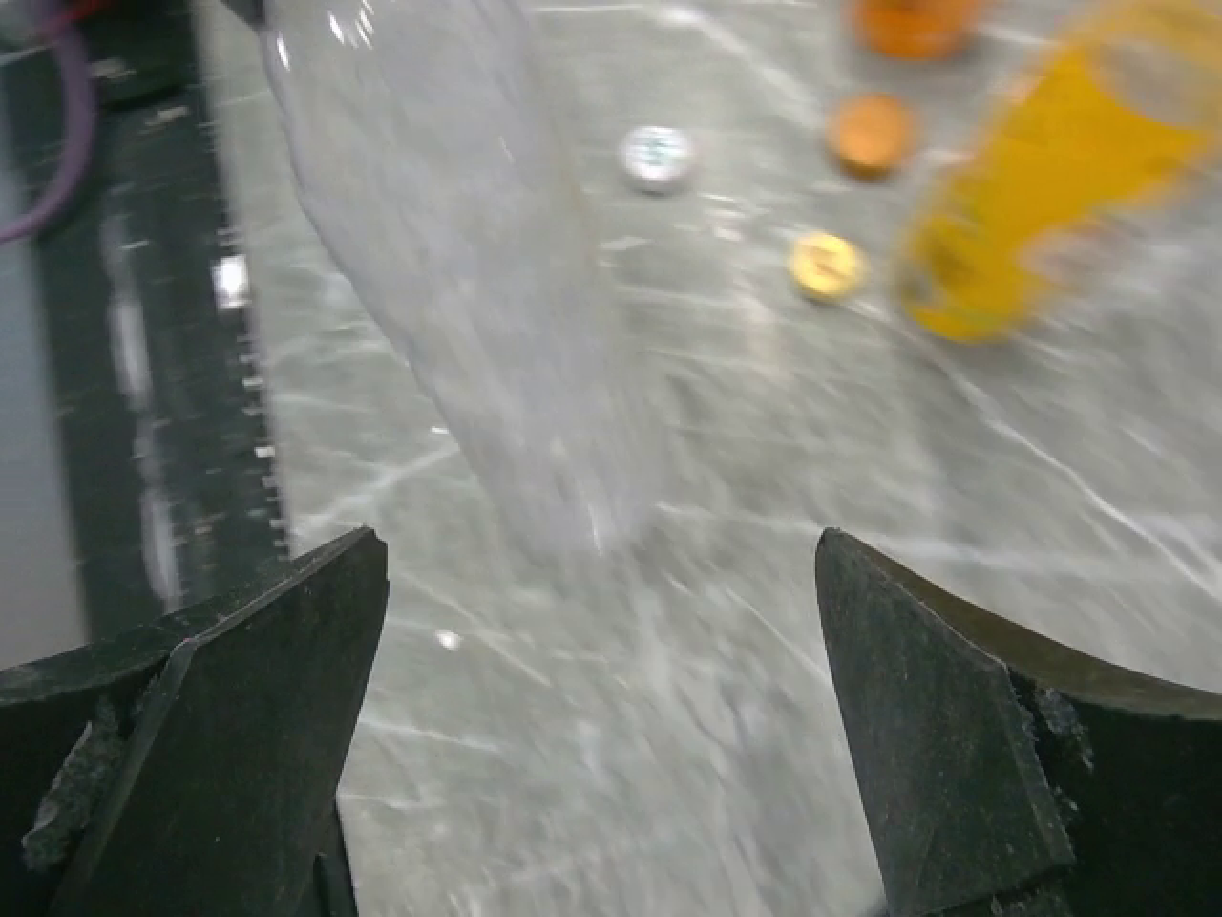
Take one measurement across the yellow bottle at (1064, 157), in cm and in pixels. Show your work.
Physical size ≈ 5.3 cm
Edges: (1006, 101), (1131, 221)
Apparent size = √((1131 − 1006)² + (221 − 101)²) = 173 px
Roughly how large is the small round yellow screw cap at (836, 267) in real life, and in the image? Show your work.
Physical size ≈ 3.4 cm
Edges: (791, 267), (863, 267)
Apparent size = 863 − 791 = 72 px
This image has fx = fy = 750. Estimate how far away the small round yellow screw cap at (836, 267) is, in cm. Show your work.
Distance = focal length × physical size ÷ apparent size = 750 × 3.4 ÷ 72 = 35.4 cm
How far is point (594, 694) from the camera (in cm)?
35.9
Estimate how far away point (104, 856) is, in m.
0.071
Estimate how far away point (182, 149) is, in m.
0.414
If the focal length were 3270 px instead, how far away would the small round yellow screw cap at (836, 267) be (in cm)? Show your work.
Distance = focal length × physical size ÷ apparent size = 3270 × 3.4 ÷ 72 = 154.4 cm
